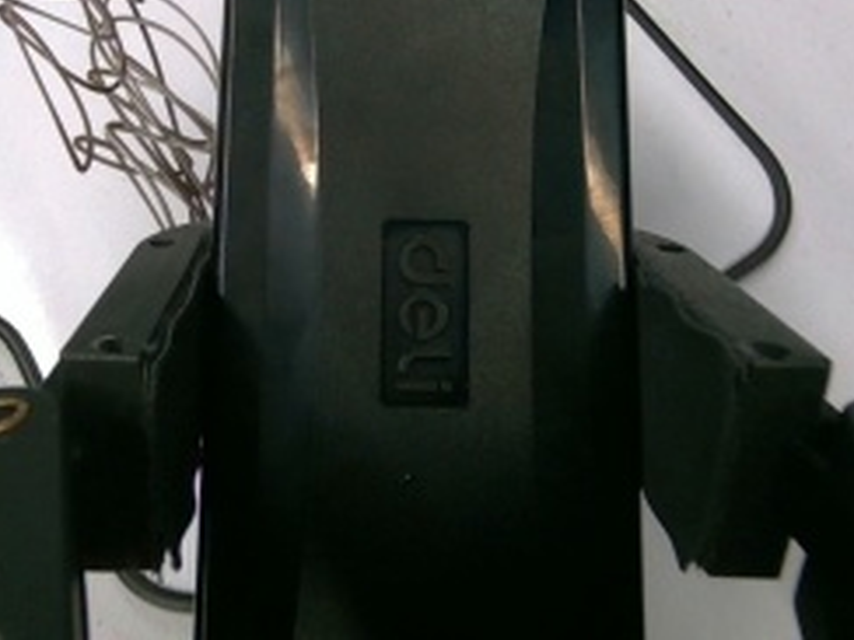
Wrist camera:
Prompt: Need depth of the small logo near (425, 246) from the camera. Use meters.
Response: Somewhere near 0.078 m.

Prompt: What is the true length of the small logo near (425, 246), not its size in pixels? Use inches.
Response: Around 0.7 in long.

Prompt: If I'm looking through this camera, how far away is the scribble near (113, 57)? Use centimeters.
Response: Maybe 18.5 cm.

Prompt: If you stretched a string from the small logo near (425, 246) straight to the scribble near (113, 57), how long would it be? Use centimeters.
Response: ~13.1 cm

